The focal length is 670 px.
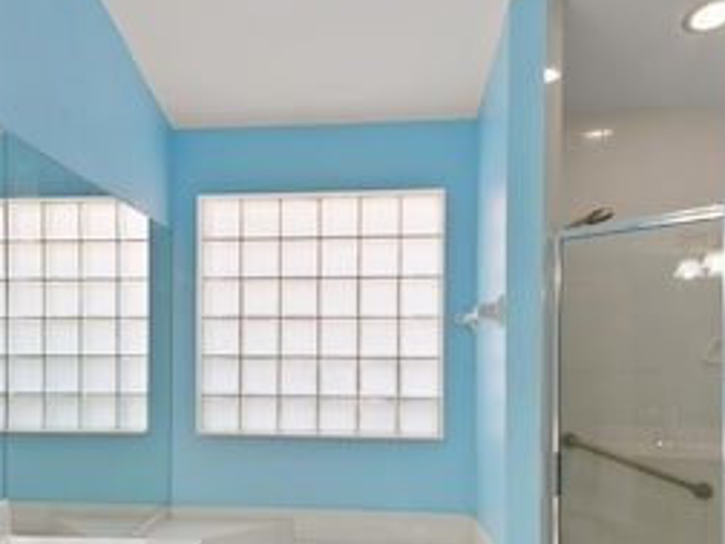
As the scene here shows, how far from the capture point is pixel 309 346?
3347mm

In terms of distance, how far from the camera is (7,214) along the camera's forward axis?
5.56 feet

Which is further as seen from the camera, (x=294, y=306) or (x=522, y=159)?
(x=294, y=306)

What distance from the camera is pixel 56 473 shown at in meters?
2.08

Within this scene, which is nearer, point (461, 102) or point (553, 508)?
point (553, 508)

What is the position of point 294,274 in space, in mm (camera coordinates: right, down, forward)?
(-369, 40, 3391)

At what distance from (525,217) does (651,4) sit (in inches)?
34.5

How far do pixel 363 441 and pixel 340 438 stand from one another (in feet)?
0.37

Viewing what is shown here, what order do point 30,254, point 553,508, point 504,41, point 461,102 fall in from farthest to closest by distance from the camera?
point 461,102
point 504,41
point 553,508
point 30,254

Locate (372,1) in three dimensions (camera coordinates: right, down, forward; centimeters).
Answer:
(1, -92, 250)

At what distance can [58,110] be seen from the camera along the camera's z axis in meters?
2.04

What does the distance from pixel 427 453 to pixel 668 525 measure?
1.23m

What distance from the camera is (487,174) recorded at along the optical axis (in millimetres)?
3076

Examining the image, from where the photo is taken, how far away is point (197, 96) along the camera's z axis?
3108 mm

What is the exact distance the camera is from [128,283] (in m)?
2.76

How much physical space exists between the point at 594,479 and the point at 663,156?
1907mm

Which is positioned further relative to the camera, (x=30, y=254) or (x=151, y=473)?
(x=151, y=473)

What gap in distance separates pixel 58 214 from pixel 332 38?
1264 mm

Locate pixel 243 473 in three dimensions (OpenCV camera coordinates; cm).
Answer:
(-61, 102, 315)

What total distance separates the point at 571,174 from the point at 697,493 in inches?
76.2

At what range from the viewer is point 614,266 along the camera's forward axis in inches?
91.5

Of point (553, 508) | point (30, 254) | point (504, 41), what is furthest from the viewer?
point (504, 41)

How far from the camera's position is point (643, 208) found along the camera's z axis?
11.7 ft
